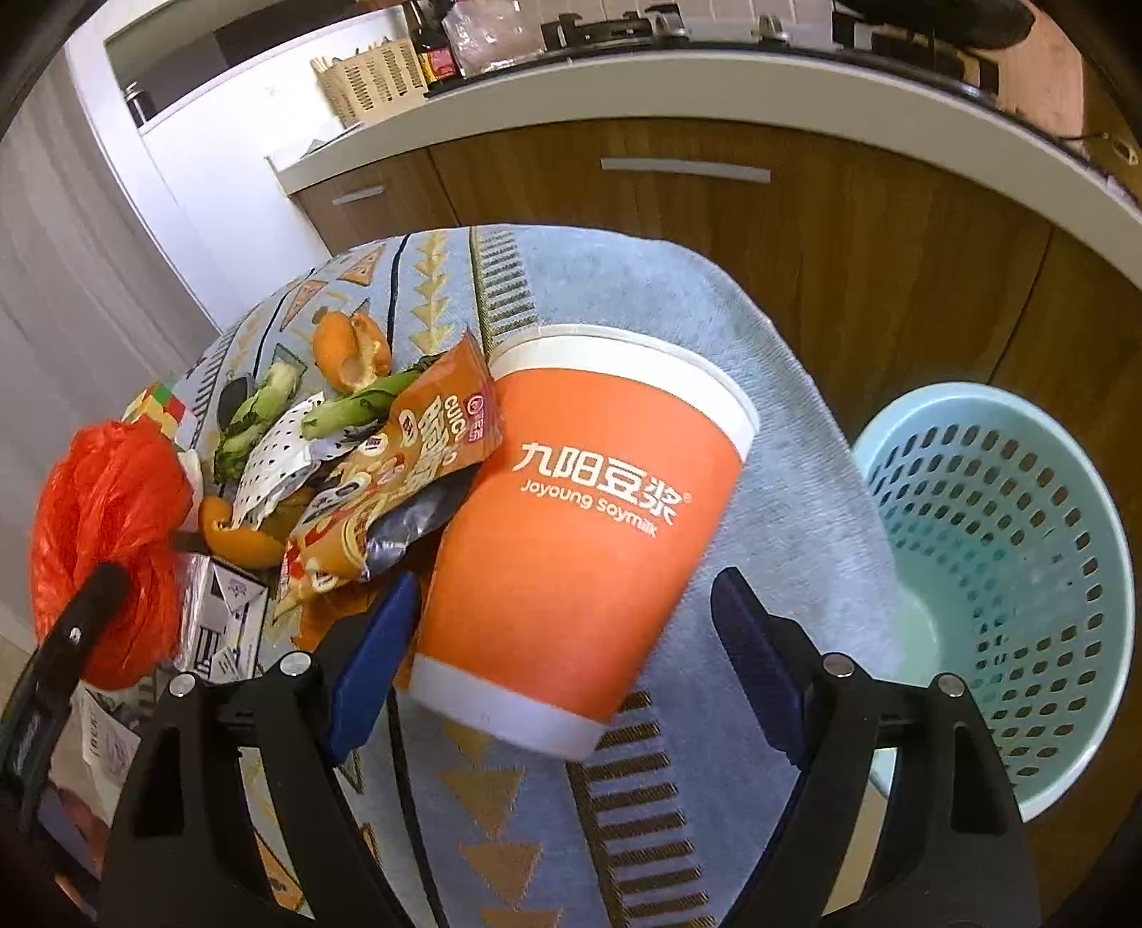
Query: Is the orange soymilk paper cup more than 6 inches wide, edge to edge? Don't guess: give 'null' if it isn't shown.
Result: no
